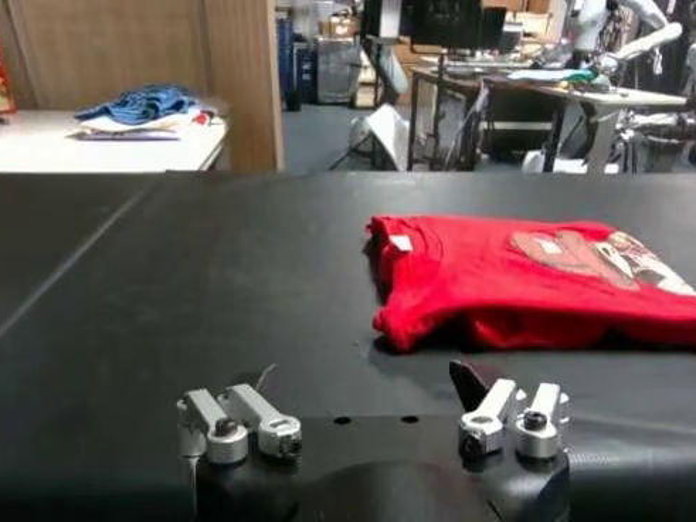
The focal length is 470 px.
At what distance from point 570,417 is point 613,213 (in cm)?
42.2

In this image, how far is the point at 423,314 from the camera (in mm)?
336

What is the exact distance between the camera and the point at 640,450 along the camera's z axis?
0.266 m

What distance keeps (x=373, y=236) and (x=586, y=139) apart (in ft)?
9.477

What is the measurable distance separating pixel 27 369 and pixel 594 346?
0.411 m

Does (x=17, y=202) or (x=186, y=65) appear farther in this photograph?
(x=186, y=65)

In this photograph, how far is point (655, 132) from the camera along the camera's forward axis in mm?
1612

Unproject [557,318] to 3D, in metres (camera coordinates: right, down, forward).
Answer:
(0.155, 0.043, 0.344)

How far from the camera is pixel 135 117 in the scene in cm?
94.6

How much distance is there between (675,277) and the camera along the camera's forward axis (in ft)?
1.295

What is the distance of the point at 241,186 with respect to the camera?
67.9cm

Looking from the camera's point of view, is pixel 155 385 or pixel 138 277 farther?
pixel 138 277

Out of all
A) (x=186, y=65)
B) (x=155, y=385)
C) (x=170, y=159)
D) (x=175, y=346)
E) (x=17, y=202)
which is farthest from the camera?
(x=186, y=65)

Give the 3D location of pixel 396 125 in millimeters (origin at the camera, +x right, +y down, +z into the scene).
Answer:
(354, -996, 3434)

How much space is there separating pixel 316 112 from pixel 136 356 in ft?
18.093

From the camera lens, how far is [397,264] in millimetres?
406

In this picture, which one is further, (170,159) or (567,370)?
(170,159)

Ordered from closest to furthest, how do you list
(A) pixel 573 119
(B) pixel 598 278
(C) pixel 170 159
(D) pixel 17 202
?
(B) pixel 598 278, (D) pixel 17 202, (C) pixel 170 159, (A) pixel 573 119

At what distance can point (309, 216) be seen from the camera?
57.9 centimetres

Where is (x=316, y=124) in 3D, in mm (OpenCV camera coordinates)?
(-334, -1454, 4962)

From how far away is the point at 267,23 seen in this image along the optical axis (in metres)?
0.996

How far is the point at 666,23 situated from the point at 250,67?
239.9 centimetres

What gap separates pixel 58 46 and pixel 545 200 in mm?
1331
